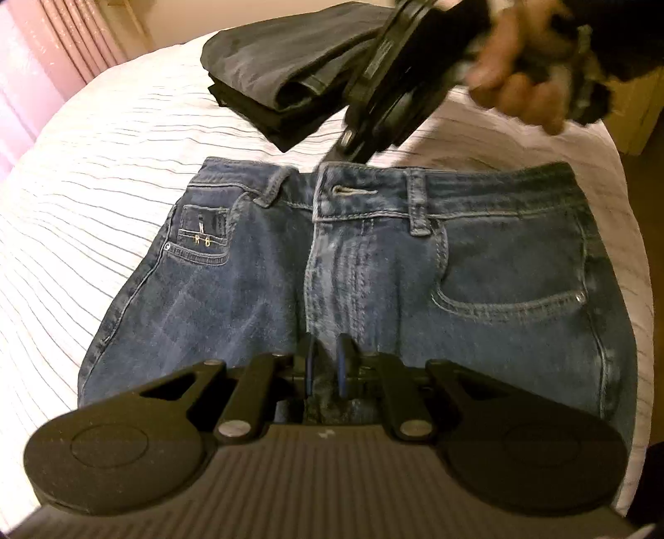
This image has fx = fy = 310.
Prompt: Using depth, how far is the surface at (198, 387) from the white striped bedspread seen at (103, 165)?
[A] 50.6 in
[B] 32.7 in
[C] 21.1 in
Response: C

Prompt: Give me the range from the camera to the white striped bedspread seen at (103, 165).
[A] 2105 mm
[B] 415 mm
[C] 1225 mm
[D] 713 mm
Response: B

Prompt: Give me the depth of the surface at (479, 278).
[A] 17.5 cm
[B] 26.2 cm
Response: A

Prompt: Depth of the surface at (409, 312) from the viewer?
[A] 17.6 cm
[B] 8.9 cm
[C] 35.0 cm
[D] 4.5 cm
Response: A

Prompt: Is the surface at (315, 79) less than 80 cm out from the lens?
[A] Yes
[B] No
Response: A

